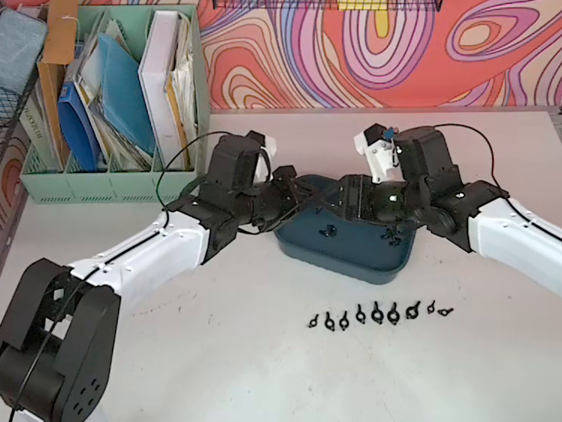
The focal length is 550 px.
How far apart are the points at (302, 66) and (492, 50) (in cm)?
40.1
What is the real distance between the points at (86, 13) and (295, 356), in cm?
73.4
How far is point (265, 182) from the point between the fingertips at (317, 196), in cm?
10.4
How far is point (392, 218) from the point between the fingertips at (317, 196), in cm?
15.2
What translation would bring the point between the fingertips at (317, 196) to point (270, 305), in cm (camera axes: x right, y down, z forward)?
-7.7, 18.9, 6.0
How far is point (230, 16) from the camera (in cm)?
109.1
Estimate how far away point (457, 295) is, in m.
0.953
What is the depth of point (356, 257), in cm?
95.5
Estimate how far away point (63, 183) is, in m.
1.019
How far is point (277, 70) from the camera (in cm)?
118.9
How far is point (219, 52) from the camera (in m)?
1.154
